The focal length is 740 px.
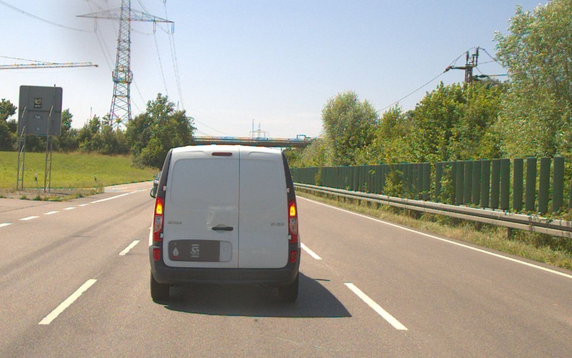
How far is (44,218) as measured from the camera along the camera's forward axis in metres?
21.7

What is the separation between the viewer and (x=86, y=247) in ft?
47.4

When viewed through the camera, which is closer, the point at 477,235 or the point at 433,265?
the point at 433,265

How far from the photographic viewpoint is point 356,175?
36.9 meters

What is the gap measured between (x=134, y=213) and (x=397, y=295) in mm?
17967

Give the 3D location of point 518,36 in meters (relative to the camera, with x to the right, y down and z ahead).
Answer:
(7.07, -4.15, 23.15)

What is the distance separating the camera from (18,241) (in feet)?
49.6

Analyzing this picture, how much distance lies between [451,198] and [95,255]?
40.5 ft

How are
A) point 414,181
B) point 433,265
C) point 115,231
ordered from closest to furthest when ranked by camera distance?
1. point 433,265
2. point 115,231
3. point 414,181

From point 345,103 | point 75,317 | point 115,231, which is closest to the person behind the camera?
point 75,317

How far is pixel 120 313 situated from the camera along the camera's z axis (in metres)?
7.76

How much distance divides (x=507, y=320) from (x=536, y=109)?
1478 centimetres

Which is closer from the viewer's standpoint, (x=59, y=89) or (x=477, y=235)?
(x=477, y=235)

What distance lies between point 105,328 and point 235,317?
1.44 meters

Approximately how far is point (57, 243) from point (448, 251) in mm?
7929

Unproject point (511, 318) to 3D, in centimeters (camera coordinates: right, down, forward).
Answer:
(241, 142, 813)

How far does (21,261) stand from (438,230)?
1236 centimetres

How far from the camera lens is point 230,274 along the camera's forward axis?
323 inches

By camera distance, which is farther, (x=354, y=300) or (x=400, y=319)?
(x=354, y=300)

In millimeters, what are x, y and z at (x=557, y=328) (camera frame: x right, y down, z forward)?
(2708, 1430, 7643)

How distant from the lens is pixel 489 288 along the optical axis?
10319 mm

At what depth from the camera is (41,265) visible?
11.4 m

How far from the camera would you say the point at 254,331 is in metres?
7.39
